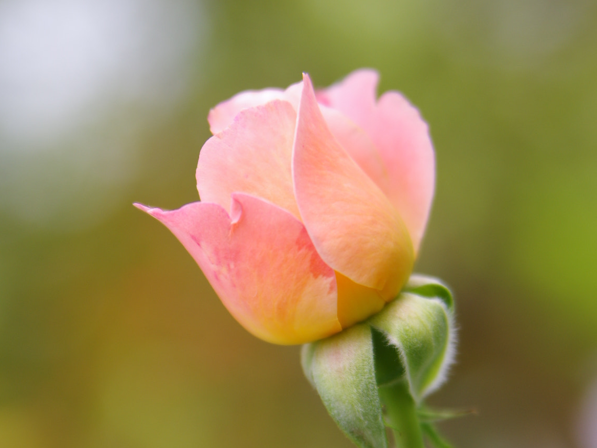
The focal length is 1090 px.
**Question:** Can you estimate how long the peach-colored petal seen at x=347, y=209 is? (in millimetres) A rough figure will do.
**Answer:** About 29 millimetres.

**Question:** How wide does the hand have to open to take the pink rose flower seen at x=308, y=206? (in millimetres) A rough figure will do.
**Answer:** About 33 millimetres.

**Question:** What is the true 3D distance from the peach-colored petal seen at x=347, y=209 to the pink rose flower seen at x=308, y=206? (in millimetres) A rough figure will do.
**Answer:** About 5 millimetres.

